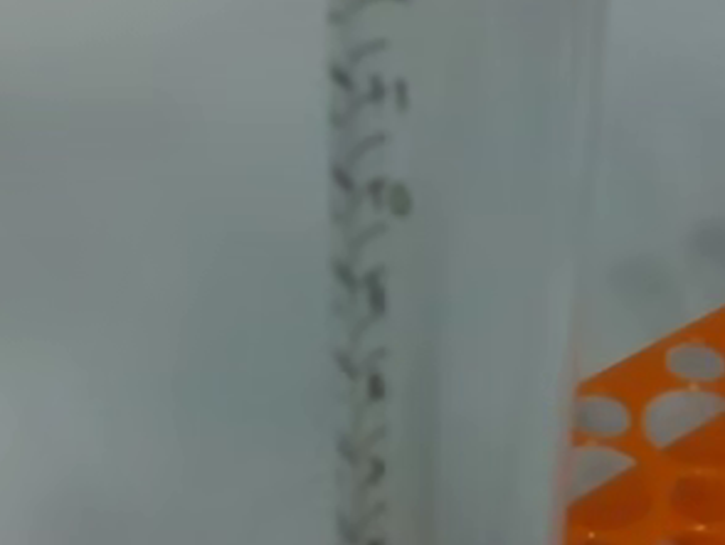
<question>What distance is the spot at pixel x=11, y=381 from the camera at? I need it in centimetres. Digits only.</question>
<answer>48</answer>
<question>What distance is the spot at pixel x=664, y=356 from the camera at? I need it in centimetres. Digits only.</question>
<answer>42</answer>
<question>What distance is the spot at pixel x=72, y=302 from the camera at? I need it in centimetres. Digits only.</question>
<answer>51</answer>
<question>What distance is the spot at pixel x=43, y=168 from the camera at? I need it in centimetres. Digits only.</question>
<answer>57</answer>
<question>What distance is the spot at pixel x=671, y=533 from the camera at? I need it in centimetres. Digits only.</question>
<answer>37</answer>
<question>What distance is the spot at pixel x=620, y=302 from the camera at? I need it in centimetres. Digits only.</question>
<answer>52</answer>
